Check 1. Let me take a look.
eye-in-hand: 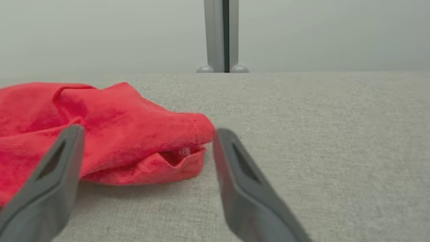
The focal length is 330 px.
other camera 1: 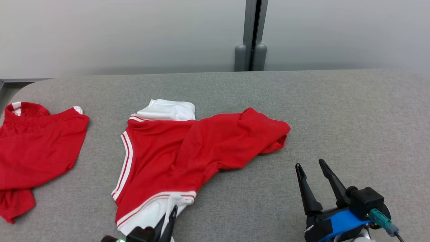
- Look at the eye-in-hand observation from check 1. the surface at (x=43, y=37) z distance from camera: 0.713 m
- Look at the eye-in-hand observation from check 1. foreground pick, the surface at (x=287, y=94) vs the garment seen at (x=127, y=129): the garment seen at (x=127, y=129)
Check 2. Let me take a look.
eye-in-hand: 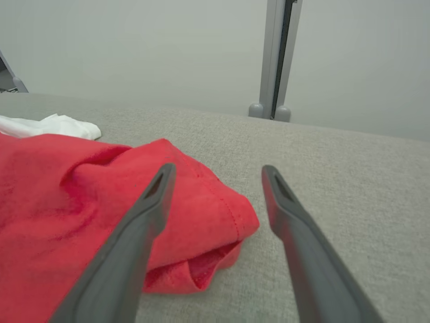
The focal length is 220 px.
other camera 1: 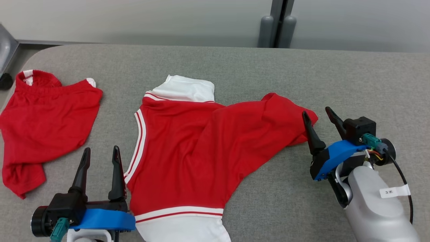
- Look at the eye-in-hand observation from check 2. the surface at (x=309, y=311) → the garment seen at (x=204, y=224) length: 0.076 m
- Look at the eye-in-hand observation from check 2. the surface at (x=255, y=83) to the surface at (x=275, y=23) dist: 0.133 m
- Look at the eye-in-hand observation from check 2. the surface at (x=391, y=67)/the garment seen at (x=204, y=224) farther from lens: the surface at (x=391, y=67)
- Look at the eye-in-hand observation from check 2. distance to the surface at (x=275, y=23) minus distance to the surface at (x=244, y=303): 0.316 m
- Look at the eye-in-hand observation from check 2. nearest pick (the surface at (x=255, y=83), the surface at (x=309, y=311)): the surface at (x=309, y=311)
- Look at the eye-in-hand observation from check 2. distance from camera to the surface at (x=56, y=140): 0.147 m
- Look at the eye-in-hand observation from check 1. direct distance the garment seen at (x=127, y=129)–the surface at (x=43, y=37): 0.640 m
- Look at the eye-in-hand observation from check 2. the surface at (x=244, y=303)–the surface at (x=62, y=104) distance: 0.409 m
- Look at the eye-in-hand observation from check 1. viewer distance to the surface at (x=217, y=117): 0.312 m
